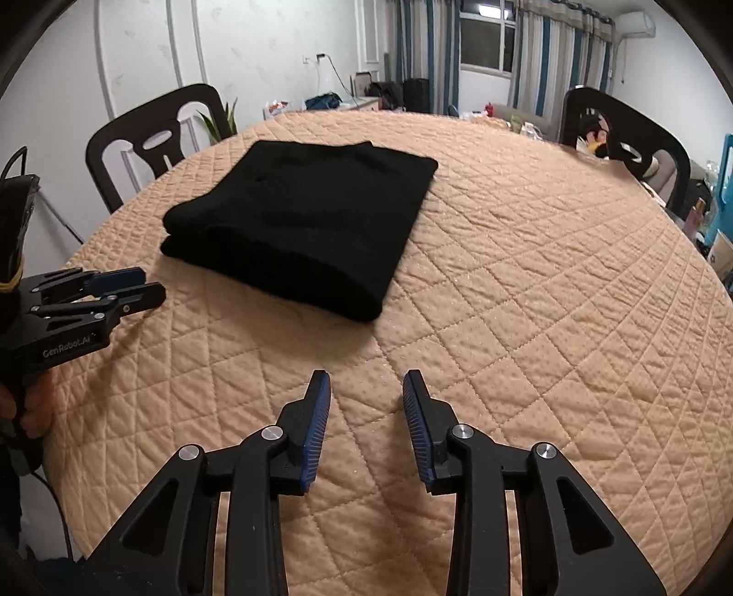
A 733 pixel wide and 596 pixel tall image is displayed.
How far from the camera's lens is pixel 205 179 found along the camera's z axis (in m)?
0.326

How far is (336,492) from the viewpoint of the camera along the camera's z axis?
0.319ft

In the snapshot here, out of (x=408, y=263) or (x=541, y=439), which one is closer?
(x=541, y=439)

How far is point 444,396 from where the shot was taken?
0.404 ft

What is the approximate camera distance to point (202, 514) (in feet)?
0.163

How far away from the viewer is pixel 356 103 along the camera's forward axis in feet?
7.036

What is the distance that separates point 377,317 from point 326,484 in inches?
3.44

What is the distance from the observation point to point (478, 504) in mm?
50

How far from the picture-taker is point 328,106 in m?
1.867

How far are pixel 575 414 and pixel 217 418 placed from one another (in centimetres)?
18.2

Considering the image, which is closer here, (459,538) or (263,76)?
(459,538)

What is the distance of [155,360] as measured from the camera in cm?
14.0

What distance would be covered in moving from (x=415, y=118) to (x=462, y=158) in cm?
24.8

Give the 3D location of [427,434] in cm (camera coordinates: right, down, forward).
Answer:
(1.9, 3.8, 7.8)

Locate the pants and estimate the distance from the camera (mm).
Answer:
[303,220], 167 mm

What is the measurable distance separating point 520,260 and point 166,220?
0.284m

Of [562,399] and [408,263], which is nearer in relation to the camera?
[562,399]

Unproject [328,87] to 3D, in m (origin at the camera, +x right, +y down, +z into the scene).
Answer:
(-0.350, -2.158, 2.133)
